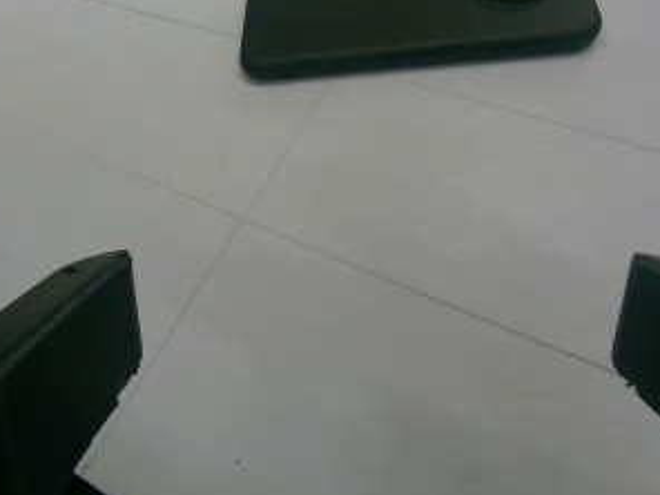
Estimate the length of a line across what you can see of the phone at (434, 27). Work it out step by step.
True size ≈ 16.6 cm
Edges: (244, 27), (600, 27)
Apparent size = 600 - 244 = 356 px
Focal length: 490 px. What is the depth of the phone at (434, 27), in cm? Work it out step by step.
Distance = focal length * true size / apparent size = 490 * 16.6 / 356 = 22.8 cm
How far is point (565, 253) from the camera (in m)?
0.178
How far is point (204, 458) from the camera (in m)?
0.164
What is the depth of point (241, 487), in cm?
15.9
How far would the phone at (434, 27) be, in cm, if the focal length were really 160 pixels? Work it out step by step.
Distance = focal length * true size / apparent size = 160 * 16.6 / 356 = 7.5 cm
